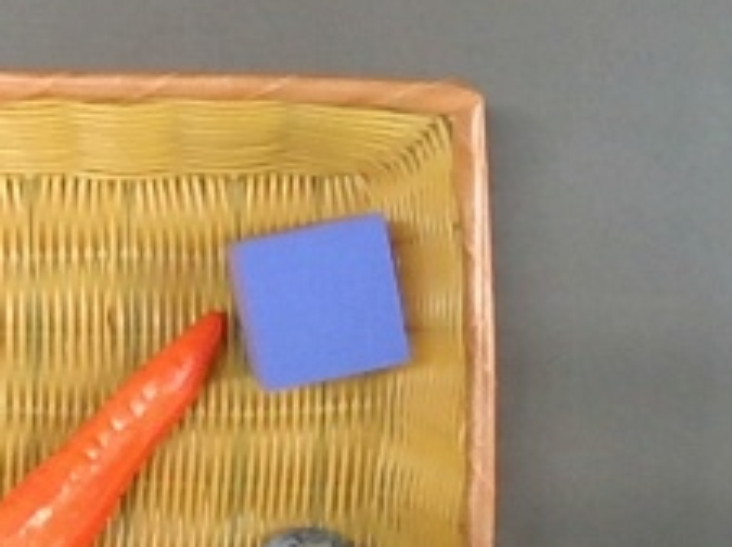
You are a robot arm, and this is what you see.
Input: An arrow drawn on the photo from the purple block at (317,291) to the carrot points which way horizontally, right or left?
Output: Left.
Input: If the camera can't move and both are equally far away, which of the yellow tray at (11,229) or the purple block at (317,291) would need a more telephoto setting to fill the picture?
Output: The purple block.
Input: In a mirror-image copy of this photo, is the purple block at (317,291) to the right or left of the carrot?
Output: Left.
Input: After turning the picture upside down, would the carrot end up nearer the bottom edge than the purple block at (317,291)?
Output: No.
